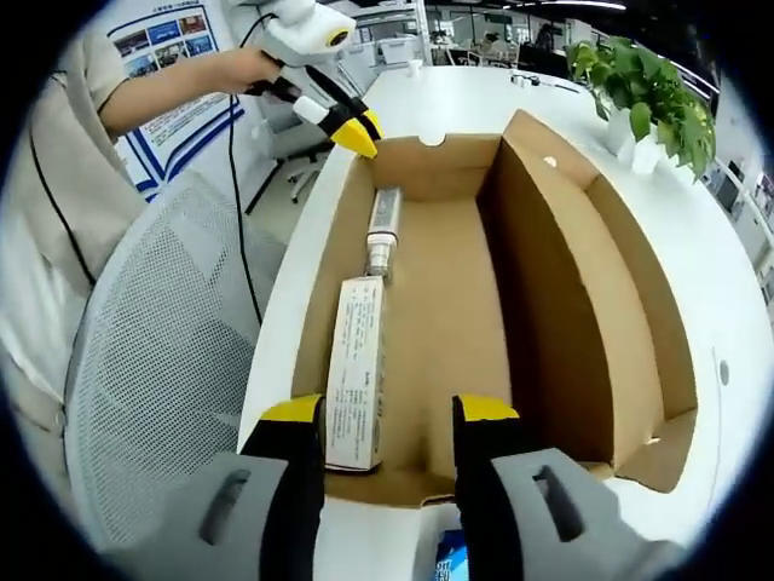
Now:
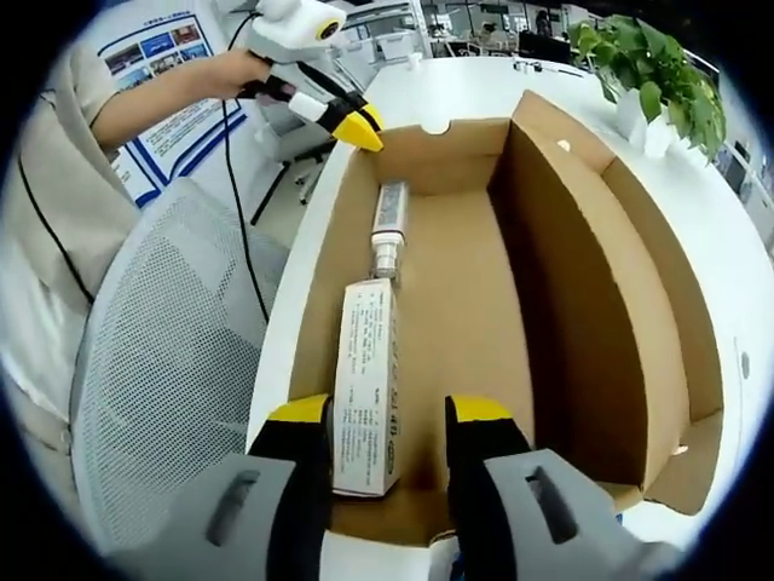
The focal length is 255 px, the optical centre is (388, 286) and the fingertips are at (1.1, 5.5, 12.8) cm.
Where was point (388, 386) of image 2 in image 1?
[376, 371]
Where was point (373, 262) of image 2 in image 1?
[367, 260]
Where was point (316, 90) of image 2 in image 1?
[320, 95]
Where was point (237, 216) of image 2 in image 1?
[236, 210]
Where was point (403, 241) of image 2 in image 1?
[396, 242]
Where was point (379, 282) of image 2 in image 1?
[372, 279]
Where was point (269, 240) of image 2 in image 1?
[266, 235]
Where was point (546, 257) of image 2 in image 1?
[525, 263]
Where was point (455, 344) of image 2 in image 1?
[440, 338]
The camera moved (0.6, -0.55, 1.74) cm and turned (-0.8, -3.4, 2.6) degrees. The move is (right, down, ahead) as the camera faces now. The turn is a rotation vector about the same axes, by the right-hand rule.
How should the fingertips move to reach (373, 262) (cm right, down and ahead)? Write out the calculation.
Same point in image 1: (367, 260)
Lens distortion: small
Without the rotation = (367, 260) rotated by (0.8, 3.4, -2.6) degrees = (381, 257)
Parallax in x = 381 - 373 = 8 px, too small to triangulate
Estimated depth ≈ 21.6 cm
Right of the camera = (x - centre x) * depth / focal length = (373 - 388) * 21.6 / 255 = -1.3 cm
Down from the camera = (y - centre y) * depth / focal length = (262 - 286) * 21.6 / 255 = -2.0 cm
From the fingertips = (right, down, depth) - fingertips = (-1.3, -2.0, 21.6) - (1.1, 5.5, 12.8) = (-2.4, -7.5, 8.8) cm
Would the fingertips close on that exact spot? no
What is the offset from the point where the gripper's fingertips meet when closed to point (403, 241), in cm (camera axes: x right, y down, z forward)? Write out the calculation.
Same point in image 1: (396, 242)
Lens distortion: small
Without the rotation = (396, 242) rotated by (0.8, 3.4, -2.6) degrees = (409, 238)
Parallax in x = 409 - 403 = 6 px, too small to triangulate
Estimated depth ≈ 21.9 cm
Right of the camera = (x - centre x) * depth / focal length = (403 - 388) * 21.9 / 255 = 1.3 cm
Down from the camera = (y - centre y) * depth / focal length = (241 - 286) * 21.9 / 255 = -3.9 cm
From the fingertips = (right, down, depth) - fingertips = (1.3, -3.9, 21.9) - (1.1, 5.5, 12.8) = (0.2, -9.4, 9.1) cm
Would the fingertips close on that exact spot? no
